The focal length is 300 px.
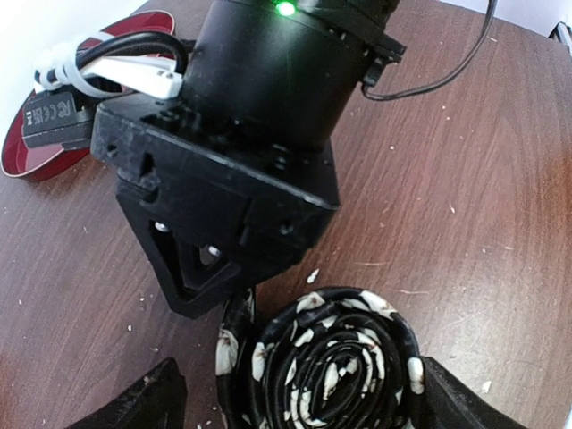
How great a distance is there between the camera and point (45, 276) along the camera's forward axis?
0.656ft

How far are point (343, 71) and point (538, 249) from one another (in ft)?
0.545

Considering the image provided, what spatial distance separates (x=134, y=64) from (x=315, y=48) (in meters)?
0.056

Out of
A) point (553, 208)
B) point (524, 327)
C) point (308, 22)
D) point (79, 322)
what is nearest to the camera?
point (308, 22)

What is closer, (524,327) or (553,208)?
(524,327)

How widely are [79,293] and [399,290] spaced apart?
225 millimetres

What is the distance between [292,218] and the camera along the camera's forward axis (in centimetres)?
6.7

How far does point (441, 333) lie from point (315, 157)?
0.385 ft

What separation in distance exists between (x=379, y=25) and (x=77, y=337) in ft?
0.837

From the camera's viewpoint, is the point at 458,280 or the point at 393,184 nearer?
the point at 458,280

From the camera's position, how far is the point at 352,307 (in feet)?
0.328

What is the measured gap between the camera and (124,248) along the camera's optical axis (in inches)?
7.71

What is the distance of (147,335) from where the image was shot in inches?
6.53

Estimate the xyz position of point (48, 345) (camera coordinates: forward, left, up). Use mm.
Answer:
(172, 198, -98)

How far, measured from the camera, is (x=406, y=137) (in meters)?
0.194

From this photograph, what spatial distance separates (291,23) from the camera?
0.216ft

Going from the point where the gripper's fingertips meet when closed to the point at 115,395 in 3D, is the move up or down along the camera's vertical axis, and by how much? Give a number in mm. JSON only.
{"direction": "down", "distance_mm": 61}

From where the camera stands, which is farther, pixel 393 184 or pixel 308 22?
pixel 393 184

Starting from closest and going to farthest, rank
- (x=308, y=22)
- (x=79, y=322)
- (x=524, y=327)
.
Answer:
1. (x=308, y=22)
2. (x=524, y=327)
3. (x=79, y=322)

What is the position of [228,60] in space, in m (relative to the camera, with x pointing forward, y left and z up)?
(0.072, 0.018, 0.044)

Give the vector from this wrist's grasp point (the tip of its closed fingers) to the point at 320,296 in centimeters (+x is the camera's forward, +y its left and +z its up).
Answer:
(0.7, -0.8, 2.7)

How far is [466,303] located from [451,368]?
0.037m

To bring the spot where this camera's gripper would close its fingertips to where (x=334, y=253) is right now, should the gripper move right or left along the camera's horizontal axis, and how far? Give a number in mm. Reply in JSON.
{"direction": "right", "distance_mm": 22}

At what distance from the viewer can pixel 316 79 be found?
7.6cm

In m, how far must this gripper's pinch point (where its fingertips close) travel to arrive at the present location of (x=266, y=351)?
0.014

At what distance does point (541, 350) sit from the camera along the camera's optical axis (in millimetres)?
122

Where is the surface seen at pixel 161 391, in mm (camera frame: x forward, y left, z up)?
(77, 42, -53)
